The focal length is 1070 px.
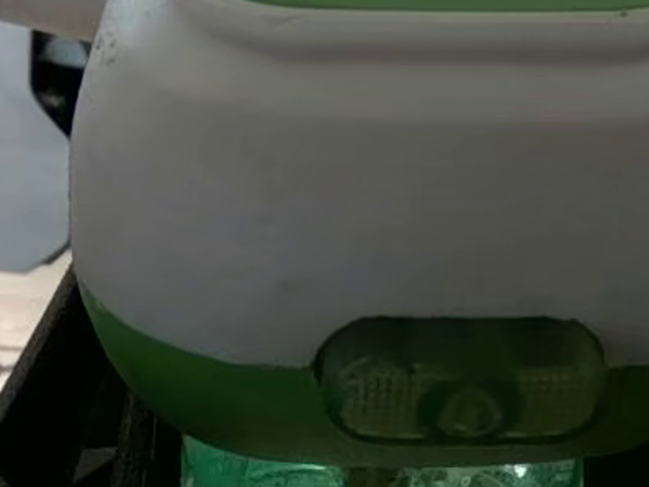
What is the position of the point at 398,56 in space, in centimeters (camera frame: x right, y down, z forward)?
(0.5, -1.3, 7.2)

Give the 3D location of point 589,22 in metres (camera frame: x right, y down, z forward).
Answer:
(0.018, -0.015, 0.073)

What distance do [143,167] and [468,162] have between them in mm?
22

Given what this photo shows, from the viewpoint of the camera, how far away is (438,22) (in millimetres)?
72

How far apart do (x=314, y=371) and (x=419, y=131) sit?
0.061 feet

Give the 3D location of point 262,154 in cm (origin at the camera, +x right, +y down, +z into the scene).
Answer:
(-0.4, -0.6, 7.0)

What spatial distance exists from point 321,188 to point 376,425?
0.058 ft

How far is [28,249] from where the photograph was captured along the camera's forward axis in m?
0.98

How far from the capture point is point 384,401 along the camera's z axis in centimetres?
7.4

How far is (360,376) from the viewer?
0.238ft

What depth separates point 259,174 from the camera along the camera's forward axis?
0.07 metres

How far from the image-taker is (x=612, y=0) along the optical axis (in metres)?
0.07

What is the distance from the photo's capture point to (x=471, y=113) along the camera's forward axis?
7.0cm

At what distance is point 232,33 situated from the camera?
72 millimetres

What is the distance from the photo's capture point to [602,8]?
7.4cm
